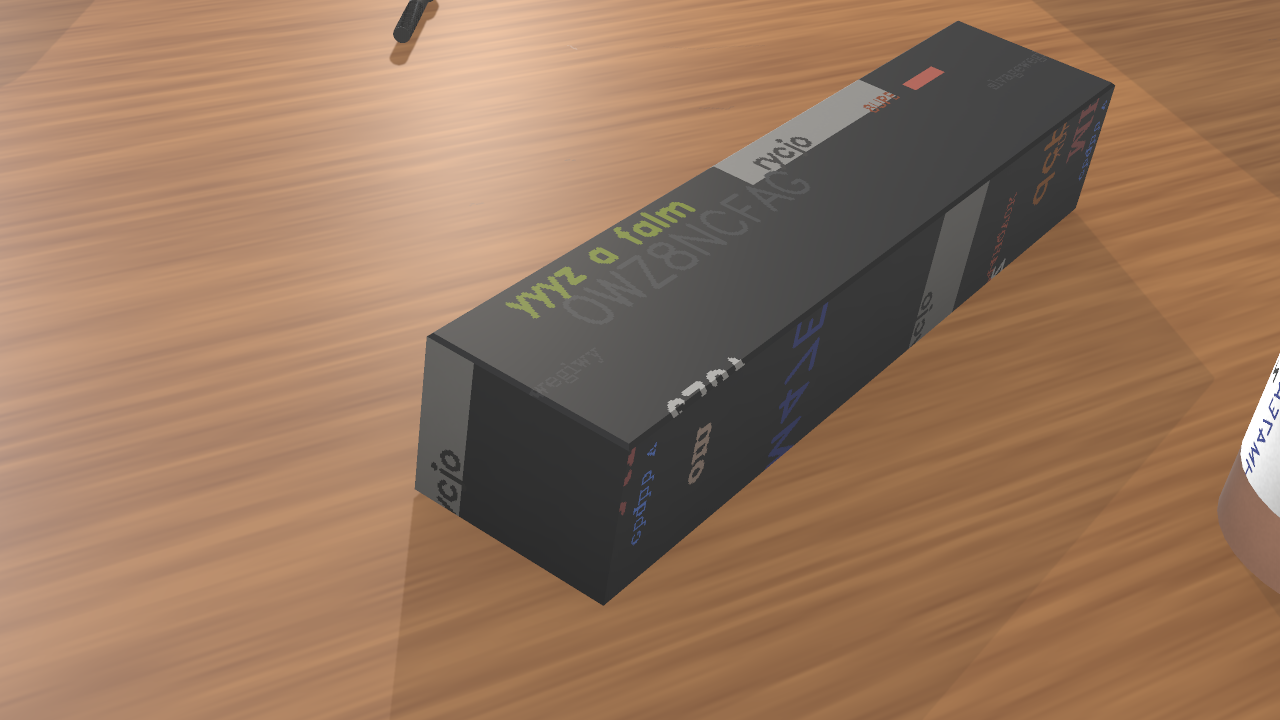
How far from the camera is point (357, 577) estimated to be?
0.317m

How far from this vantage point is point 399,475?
13.42 inches

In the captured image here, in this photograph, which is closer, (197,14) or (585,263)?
(585,263)

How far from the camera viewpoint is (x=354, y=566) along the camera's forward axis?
1.046ft

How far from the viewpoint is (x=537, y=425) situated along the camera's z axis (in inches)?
12.15

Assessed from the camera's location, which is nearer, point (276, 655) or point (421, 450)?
point (276, 655)

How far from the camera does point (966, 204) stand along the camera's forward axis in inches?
15.22

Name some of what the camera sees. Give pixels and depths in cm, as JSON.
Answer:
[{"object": "bolt", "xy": [409, 20], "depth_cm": 48.7}]

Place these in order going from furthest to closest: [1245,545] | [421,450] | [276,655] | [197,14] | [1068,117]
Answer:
[197,14] > [1068,117] > [1245,545] > [421,450] > [276,655]

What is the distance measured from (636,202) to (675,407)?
0.137m

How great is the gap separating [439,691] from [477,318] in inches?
2.66

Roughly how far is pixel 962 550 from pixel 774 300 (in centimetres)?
6.1

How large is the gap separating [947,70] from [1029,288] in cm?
5.7

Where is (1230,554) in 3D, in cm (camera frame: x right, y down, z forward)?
(11.8, 3.9, 35.6)

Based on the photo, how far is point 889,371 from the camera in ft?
1.285

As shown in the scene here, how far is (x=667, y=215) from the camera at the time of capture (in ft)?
1.181

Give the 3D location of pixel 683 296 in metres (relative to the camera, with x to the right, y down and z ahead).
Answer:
(0.008, -0.012, 0.336)

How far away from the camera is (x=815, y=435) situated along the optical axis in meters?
0.369
